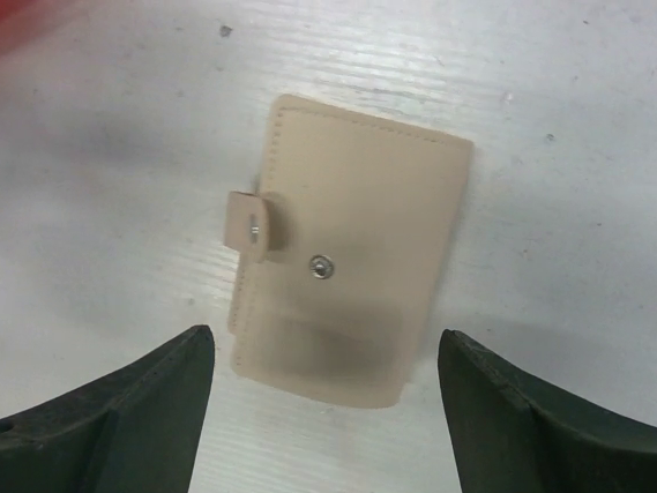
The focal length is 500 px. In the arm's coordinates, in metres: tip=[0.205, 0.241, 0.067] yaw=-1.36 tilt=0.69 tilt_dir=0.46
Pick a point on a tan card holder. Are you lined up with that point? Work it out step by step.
Tan card holder: at (345, 277)
Spot straight below the gripper: (353, 294)
Offset right in the image: about -0.004 m
Offset up in the image: about 0.007 m
Image right, in the arm's axes = (cos(yaw), sin(yaw)) = (cos(-1.36), sin(-1.36)) = (0.209, -0.978)
Image up, in the arm's axes = (-sin(yaw), cos(yaw)) = (0.978, 0.209)
Move = offset right * image right + offset up * image up = -0.004 * (0.209, -0.978) + 0.007 * (0.978, 0.209) = (0.006, 0.005) m
Goal = tip + move = (0.205, 0.241) + (0.006, 0.005) = (0.211, 0.246) m
Distance to move = sqrt(0.006^2 + 0.005^2) = 0.008 m
Lined up (within 0.02 m)? 0.008 < 0.02, so yes
